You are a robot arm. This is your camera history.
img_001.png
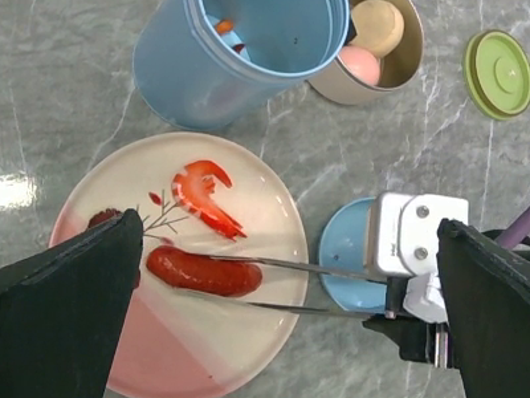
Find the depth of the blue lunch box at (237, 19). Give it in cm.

43 centimeters.

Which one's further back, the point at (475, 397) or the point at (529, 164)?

The point at (529, 164).

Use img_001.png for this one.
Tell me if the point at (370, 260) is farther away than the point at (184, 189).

No.

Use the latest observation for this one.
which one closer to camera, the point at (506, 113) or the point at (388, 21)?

The point at (388, 21).

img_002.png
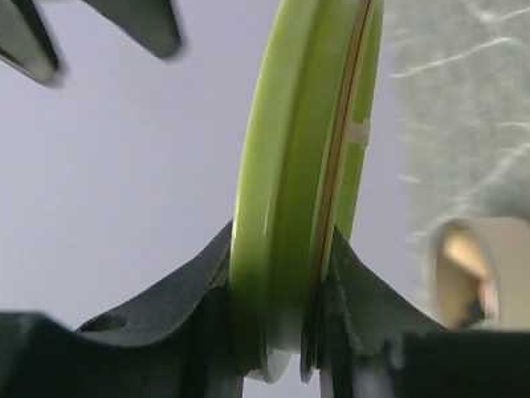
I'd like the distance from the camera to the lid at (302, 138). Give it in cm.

10 centimeters.

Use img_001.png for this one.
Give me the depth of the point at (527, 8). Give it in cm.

67 centimeters.

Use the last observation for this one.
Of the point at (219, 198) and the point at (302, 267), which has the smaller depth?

The point at (302, 267).

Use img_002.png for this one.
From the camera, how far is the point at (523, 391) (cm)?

3 centimeters.

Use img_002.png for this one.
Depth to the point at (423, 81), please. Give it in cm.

64 centimeters.

